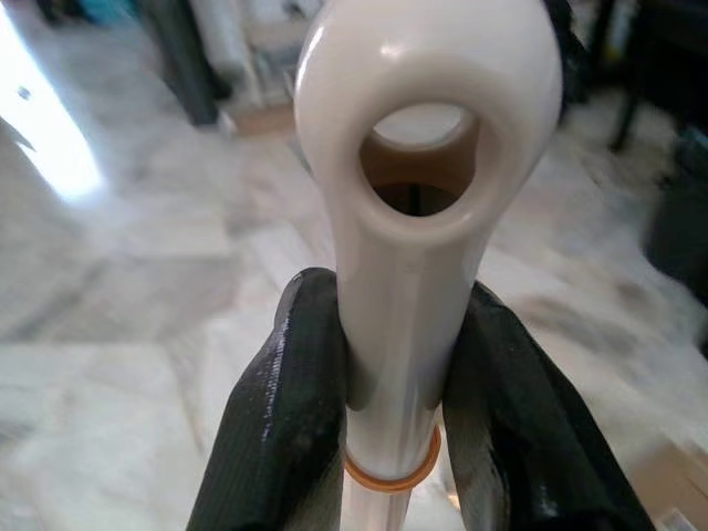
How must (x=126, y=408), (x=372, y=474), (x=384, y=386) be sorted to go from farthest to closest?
(x=126, y=408) → (x=372, y=474) → (x=384, y=386)

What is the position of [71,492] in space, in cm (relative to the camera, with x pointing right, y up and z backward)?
(-53.3, -42.2, -83.4)

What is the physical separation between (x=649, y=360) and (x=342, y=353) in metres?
1.03

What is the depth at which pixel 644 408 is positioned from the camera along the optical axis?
842 millimetres

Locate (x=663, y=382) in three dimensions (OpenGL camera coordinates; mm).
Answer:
(588, -226, -870)

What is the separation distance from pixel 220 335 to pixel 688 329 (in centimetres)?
100.9

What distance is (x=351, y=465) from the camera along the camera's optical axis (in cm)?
10.5

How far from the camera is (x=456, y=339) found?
77mm

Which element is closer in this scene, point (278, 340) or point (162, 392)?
point (278, 340)

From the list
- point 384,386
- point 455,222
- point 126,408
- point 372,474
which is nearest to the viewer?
point 455,222

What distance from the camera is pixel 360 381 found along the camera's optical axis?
0.08 metres

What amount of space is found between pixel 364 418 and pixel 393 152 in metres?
0.05

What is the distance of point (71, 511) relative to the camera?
2.673 ft

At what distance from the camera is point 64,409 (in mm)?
938

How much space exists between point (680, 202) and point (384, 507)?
1052 millimetres

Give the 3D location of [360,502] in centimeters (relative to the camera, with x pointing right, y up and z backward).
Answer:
(0.0, -6.3, -11.8)

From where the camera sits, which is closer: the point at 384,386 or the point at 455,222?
the point at 455,222

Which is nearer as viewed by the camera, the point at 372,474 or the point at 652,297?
the point at 372,474

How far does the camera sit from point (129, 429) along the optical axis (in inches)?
35.37

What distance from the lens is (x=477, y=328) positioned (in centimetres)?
7.4

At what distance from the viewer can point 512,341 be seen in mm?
70

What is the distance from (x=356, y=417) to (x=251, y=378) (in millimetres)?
32
